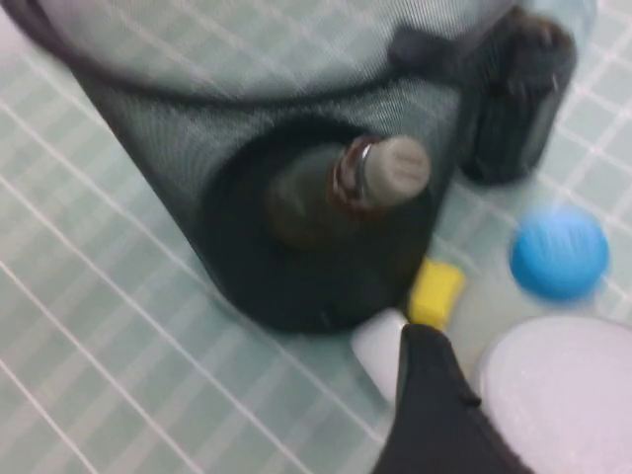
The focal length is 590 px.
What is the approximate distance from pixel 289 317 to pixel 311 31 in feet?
0.93

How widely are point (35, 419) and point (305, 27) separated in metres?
0.40

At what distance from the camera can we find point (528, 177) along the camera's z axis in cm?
46.4

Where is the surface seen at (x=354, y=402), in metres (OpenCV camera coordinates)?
(0.028, 0.107, 0.403)

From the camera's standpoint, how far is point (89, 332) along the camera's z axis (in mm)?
445

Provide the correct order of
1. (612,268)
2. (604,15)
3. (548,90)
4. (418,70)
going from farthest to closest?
(604,15)
(612,268)
(548,90)
(418,70)

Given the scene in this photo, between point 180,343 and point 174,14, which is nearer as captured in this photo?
point 180,343

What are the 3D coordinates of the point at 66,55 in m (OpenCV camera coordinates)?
(-0.086, -0.066, 0.210)

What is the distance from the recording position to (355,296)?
0.42 meters

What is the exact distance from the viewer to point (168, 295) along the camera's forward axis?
0.45 m

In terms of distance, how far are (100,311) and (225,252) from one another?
0.346 ft

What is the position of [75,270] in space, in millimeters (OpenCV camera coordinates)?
(-185, 20, 469)

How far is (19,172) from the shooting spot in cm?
51.7

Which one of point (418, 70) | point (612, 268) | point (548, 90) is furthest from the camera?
point (612, 268)

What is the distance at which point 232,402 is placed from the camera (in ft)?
1.35

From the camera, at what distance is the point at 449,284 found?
39.5cm

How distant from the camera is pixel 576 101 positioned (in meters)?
0.49

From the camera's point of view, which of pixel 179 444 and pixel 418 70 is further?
pixel 179 444

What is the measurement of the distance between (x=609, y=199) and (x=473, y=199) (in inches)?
3.88

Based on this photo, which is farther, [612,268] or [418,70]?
[612,268]

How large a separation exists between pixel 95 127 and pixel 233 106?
0.36m

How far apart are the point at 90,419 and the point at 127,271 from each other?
0.367ft

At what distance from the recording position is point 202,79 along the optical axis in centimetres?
54.2
